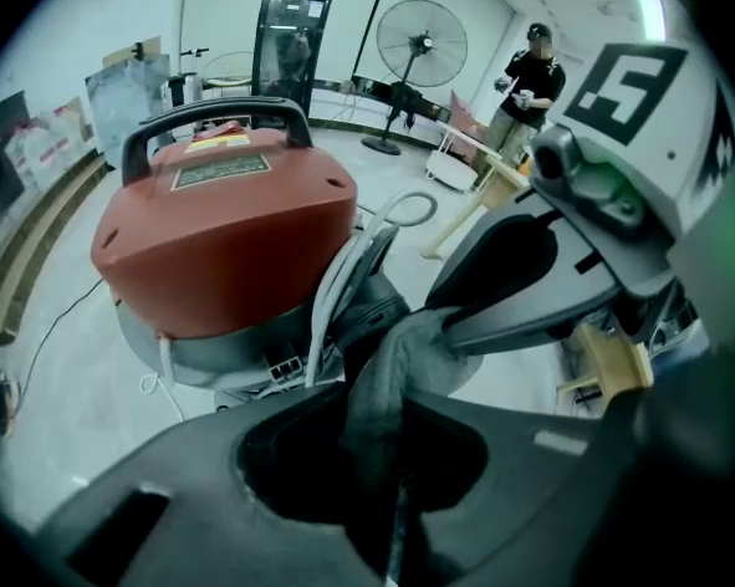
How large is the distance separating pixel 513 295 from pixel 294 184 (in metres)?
0.125

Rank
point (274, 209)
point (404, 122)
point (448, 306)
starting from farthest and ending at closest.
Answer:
1. point (404, 122)
2. point (448, 306)
3. point (274, 209)

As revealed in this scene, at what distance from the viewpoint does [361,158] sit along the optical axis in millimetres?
1305

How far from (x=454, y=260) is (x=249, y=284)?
13.1 centimetres

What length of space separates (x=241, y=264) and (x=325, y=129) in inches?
92.66

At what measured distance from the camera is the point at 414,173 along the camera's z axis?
1430mm

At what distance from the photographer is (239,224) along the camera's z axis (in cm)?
6.6

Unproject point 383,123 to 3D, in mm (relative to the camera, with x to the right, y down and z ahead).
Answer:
(217, -2043, 1792)

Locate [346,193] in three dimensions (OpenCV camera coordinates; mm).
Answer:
(-12, -57, 98)

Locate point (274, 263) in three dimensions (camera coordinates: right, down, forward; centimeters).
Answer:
(-4.6, -1.5, 8.6)

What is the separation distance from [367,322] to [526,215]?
114 mm

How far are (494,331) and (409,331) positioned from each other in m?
0.045

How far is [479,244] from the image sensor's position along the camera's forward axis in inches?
4.36

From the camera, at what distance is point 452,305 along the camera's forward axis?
124 mm

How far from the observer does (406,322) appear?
0.360ft

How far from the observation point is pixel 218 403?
0.279m

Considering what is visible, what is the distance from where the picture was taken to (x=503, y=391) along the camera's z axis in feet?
1.876

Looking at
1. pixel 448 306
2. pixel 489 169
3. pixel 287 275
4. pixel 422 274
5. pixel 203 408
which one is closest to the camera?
pixel 287 275

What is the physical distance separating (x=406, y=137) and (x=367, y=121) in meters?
0.592

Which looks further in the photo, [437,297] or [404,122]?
[404,122]

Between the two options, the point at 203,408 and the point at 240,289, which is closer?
the point at 240,289

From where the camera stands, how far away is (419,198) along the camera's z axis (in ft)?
3.800
